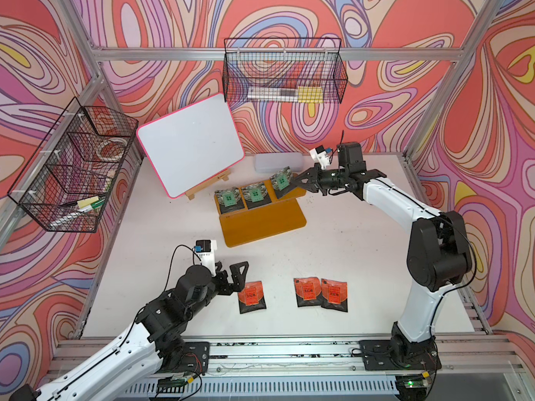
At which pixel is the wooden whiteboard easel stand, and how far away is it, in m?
(224, 176), 1.100 m
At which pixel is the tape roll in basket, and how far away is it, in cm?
(122, 141), 89.2 cm
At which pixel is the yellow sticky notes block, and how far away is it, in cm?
(315, 93), 92.9 cm
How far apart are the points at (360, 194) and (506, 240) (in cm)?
44.4
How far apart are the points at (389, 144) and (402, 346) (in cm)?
83.6
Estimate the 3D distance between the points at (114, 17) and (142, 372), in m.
0.944
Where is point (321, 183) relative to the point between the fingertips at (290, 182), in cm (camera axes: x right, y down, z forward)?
8.0, 0.3, -7.0
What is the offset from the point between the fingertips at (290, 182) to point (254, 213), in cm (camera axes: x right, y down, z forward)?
-11.2, 9.7, 1.0
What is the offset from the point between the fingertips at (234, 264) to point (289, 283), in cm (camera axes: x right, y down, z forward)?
16.1, 8.0, 7.5
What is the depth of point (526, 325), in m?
0.717
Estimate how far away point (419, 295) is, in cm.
57.2
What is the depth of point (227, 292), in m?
0.699
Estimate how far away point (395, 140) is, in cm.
121.9
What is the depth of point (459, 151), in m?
0.941
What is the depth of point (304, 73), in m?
0.984
